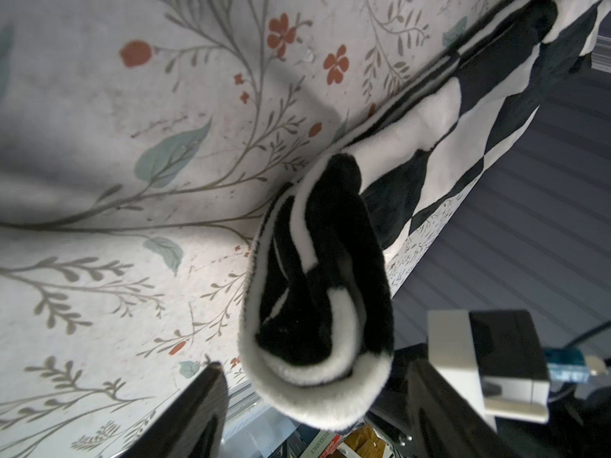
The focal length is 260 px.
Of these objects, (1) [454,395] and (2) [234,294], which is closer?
(1) [454,395]

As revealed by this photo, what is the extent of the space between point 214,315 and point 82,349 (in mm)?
65

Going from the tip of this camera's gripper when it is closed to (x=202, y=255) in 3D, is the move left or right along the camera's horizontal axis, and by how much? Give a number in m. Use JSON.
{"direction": "left", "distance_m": 0.055}

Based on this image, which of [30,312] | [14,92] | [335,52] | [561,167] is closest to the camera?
[14,92]

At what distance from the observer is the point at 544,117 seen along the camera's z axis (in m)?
0.597

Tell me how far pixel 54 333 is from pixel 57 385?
33 mm

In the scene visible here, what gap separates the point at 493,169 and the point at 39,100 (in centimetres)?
80.7

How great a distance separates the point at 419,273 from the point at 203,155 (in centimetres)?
74.0

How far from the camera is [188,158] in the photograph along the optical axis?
0.099m

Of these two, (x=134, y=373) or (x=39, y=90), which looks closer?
(x=39, y=90)

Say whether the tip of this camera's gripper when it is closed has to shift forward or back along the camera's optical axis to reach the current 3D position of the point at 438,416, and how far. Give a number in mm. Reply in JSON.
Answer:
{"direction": "back", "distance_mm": 23}

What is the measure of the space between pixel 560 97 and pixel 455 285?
0.486 m

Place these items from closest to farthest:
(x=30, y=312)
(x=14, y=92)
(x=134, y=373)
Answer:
(x=14, y=92), (x=30, y=312), (x=134, y=373)

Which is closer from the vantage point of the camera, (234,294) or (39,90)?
(39,90)

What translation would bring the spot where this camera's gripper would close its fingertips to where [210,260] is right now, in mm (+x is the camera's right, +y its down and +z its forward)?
(-54, -35, 42)

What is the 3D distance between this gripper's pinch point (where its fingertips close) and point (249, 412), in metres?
0.319

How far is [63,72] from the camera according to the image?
0.066 m

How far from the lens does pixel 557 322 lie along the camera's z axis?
1.849 ft

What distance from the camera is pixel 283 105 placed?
0.374ft

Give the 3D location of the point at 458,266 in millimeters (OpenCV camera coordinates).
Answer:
(410, 94, 676)

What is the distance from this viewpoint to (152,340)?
5.61 inches

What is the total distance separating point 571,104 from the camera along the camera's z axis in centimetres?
57.3

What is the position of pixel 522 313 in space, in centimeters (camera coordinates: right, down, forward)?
(9.6, 3.5, 11.1)

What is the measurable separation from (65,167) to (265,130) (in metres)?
0.069

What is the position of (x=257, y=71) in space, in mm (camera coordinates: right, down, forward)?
(-18, -56, 98)

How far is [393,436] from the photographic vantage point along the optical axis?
0.182 m

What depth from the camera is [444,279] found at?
2.271ft
